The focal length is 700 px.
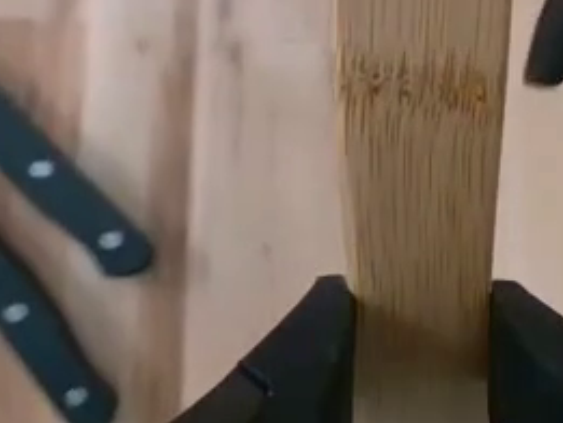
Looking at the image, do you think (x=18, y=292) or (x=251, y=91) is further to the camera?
(x=251, y=91)

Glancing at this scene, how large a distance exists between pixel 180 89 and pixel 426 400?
0.211 meters

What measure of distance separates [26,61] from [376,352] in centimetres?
23.2

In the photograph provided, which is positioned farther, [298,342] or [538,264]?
[538,264]

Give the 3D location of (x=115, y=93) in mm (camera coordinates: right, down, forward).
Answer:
(-65, -47, 285)

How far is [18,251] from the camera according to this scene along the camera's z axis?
0.900 feet

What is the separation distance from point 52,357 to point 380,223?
0.633ft

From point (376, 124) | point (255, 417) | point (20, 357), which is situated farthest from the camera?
point (20, 357)

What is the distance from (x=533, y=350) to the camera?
0.255ft

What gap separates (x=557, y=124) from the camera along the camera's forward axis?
0.295 metres

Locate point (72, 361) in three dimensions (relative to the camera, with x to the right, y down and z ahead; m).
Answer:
(-0.073, 0.053, 0.255)

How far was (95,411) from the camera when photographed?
0.833 ft

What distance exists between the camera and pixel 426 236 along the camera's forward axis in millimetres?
93

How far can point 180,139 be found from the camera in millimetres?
284

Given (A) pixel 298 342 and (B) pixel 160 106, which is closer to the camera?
(A) pixel 298 342

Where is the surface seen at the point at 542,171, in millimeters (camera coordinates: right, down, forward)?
(113, -17, 292)

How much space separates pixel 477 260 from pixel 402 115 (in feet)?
0.076

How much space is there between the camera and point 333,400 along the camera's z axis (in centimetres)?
7.6

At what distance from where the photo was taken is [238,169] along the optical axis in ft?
0.932

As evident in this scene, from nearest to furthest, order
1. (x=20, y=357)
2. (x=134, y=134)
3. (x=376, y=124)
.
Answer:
1. (x=376, y=124)
2. (x=20, y=357)
3. (x=134, y=134)

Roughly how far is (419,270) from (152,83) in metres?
0.213

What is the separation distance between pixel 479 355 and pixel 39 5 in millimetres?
249

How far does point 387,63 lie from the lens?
0.281 ft
